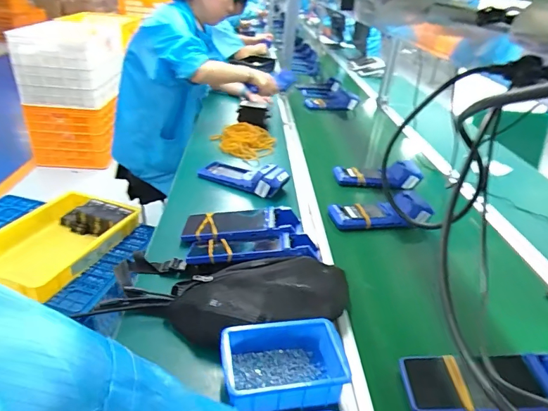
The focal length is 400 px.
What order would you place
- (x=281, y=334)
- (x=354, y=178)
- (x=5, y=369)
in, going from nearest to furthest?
(x=5, y=369), (x=281, y=334), (x=354, y=178)

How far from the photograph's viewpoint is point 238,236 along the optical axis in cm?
72.2

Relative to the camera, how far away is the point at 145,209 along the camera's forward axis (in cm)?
146.8

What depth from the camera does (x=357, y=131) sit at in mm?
1706

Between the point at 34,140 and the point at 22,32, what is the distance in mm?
552

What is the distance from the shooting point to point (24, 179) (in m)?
2.243

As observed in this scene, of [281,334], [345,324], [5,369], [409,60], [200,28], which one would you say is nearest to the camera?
[5,369]

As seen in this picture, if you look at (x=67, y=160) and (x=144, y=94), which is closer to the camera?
(x=144, y=94)

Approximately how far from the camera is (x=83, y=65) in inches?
75.37

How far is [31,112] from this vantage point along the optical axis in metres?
2.015

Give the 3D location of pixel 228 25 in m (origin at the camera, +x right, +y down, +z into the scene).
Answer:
(-0.237, -0.930, 2.063)

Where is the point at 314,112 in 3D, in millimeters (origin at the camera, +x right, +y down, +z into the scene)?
(165, -377, 1615)

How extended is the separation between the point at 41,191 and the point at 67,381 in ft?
7.933

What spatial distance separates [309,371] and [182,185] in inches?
22.29

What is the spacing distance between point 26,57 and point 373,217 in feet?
5.988

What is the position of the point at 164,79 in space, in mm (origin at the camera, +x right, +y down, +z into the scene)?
(-323, -374, 1179)

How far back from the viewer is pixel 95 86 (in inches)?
80.69

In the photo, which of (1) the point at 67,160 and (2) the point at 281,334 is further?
(1) the point at 67,160

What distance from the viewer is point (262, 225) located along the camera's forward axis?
2.401 ft

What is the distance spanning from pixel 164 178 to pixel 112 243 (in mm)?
291

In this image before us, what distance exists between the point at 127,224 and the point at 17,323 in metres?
1.102

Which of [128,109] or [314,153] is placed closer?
[128,109]

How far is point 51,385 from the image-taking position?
18.3 cm
